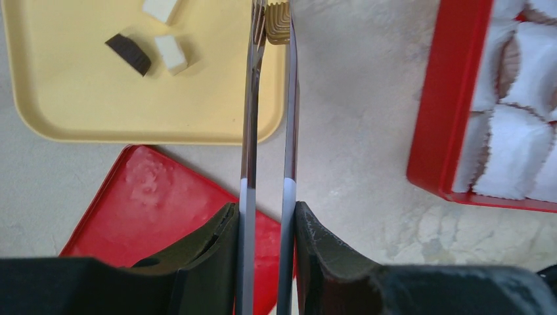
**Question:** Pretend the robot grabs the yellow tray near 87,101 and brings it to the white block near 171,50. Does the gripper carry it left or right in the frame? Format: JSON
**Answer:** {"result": "right"}

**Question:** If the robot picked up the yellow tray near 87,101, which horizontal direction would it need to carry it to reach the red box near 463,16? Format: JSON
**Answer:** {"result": "right"}

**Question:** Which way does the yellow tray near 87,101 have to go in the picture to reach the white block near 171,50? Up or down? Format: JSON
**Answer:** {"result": "up"}

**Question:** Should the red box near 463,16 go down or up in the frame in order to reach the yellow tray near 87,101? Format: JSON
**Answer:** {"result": "down"}

